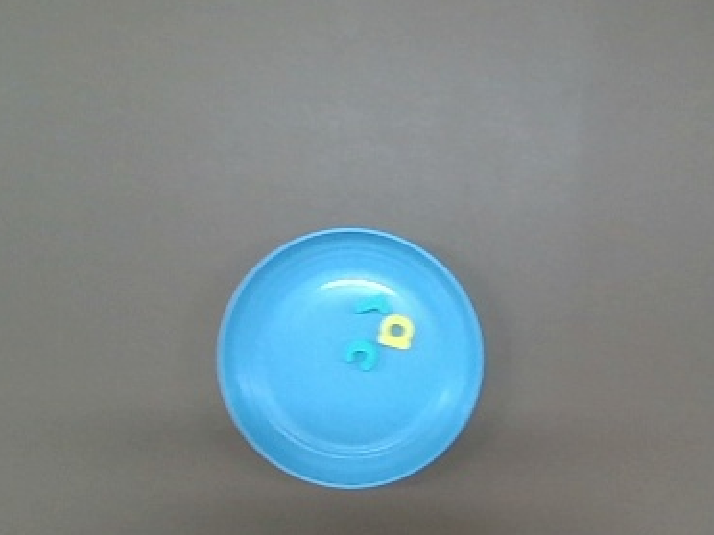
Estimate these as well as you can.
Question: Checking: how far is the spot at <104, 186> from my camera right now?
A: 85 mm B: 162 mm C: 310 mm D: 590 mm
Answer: D

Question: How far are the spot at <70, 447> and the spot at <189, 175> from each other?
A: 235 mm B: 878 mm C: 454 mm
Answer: A

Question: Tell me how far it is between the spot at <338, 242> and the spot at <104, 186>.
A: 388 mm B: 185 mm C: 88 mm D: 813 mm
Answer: B

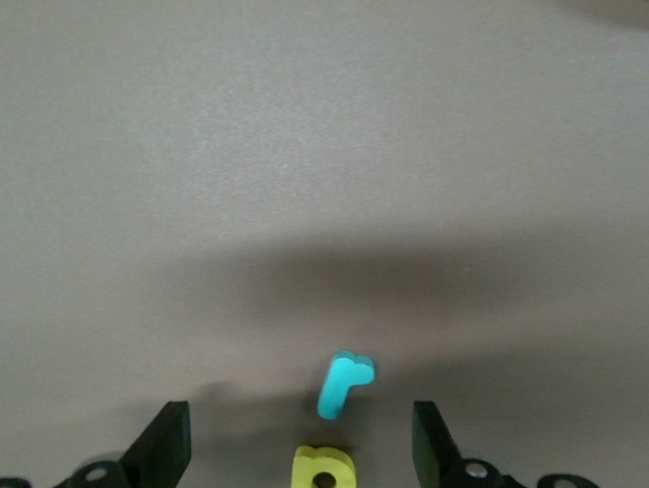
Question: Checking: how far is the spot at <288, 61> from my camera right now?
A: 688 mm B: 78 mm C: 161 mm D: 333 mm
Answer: C

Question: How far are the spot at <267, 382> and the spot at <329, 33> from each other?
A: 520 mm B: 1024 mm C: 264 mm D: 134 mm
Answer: D

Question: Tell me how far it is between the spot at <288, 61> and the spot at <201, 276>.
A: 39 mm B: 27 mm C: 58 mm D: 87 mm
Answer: D

